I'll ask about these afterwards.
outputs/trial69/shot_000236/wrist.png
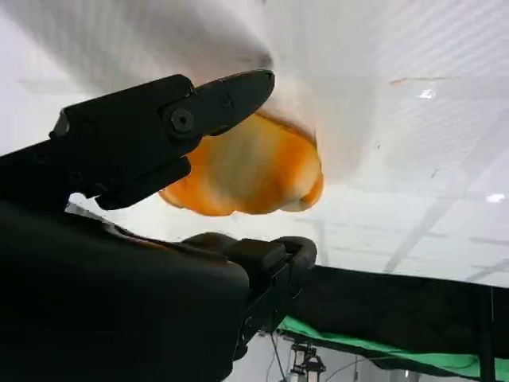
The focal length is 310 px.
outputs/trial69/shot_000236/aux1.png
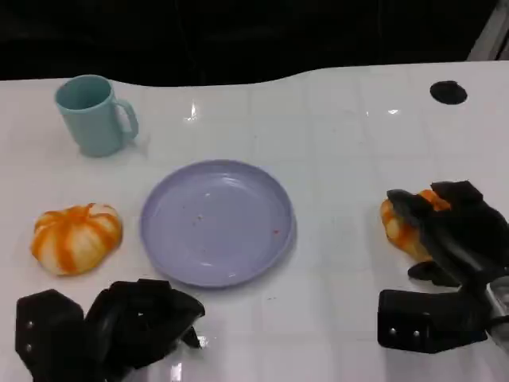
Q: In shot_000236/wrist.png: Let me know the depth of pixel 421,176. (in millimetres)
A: 192 mm
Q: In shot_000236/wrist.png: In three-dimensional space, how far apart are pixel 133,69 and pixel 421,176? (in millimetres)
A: 178 mm
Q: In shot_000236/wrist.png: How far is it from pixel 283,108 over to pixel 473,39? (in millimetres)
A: 85 mm
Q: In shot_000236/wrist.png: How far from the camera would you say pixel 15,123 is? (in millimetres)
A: 236 mm
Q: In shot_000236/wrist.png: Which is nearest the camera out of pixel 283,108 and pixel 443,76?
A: Pixel 443,76
